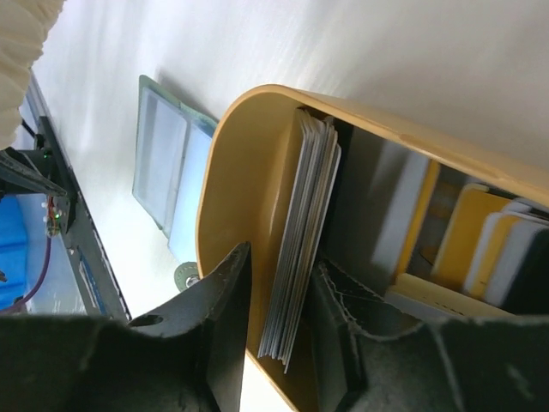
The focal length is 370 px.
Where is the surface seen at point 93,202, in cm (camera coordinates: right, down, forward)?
(-20.9, -0.4, 43.1)

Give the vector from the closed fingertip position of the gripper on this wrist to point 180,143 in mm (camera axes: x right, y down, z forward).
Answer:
(-63, -58, 95)

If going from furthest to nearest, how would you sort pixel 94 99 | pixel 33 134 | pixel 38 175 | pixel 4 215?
pixel 4 215 > pixel 33 134 > pixel 94 99 > pixel 38 175

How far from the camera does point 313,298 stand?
115mm

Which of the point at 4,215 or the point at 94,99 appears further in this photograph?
the point at 4,215

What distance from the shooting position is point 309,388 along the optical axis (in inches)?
5.17

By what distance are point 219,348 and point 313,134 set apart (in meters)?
0.070

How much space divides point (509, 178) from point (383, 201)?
2.58 inches

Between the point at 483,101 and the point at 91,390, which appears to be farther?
the point at 483,101

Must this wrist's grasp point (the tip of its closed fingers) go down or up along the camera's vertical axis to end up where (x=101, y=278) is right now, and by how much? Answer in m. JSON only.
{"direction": "down", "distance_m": 0.067}

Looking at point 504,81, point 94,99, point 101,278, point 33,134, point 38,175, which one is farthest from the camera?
point 33,134

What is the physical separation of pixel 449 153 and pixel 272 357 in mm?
96

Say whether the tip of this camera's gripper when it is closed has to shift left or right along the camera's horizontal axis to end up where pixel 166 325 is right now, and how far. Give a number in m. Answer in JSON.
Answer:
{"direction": "left", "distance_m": 0.022}

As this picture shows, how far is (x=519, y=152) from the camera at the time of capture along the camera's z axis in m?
0.110

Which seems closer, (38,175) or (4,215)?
(38,175)

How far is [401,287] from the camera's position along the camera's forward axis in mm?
114

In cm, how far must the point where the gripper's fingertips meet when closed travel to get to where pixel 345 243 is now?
2.8

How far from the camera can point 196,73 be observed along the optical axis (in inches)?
9.58

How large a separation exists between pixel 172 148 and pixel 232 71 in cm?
7.0

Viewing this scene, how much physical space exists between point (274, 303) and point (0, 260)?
34.69 inches

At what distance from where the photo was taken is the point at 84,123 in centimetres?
43.7

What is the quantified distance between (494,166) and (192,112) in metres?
0.192

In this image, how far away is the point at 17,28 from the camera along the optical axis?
0.100m

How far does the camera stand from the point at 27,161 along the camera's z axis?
11.35 inches

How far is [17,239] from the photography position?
78.5 cm

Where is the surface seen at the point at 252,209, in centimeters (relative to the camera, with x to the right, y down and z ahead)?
(-0.9, 0.1, 15.5)

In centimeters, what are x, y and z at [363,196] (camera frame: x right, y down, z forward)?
(3.5, -0.4, 14.7)
